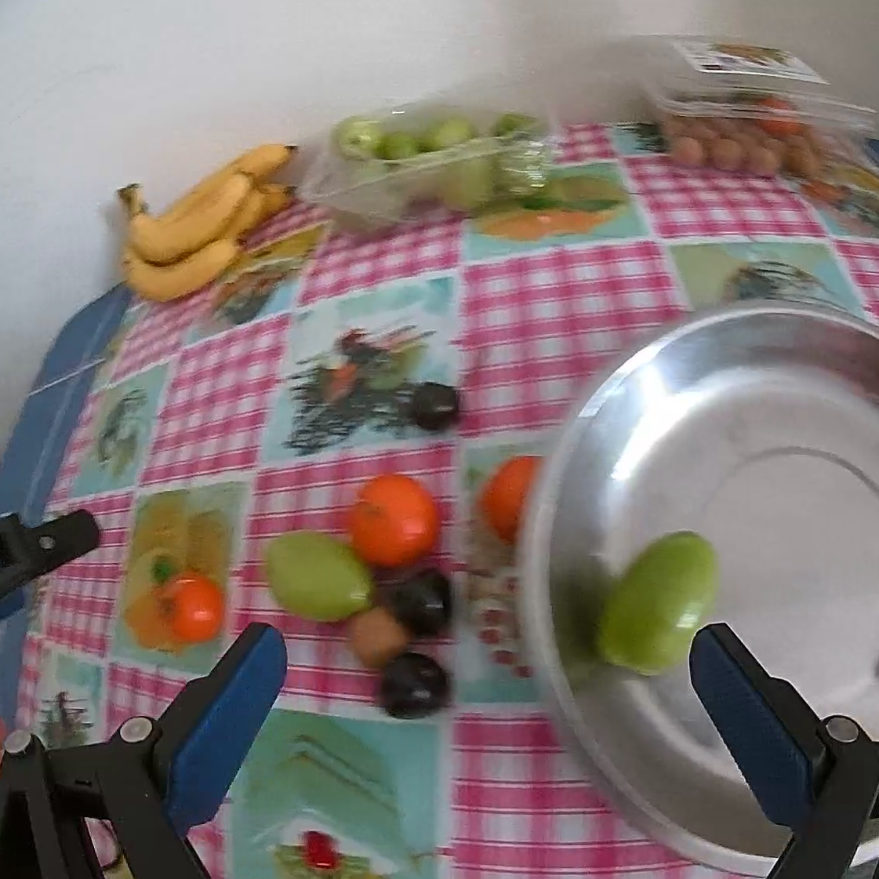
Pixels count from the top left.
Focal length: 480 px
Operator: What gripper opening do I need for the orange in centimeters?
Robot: 3.9
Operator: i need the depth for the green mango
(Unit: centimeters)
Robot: 15.1
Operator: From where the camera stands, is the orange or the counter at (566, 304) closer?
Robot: orange
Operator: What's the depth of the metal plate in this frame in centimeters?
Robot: 16.7
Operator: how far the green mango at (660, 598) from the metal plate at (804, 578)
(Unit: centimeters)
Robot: 7.7
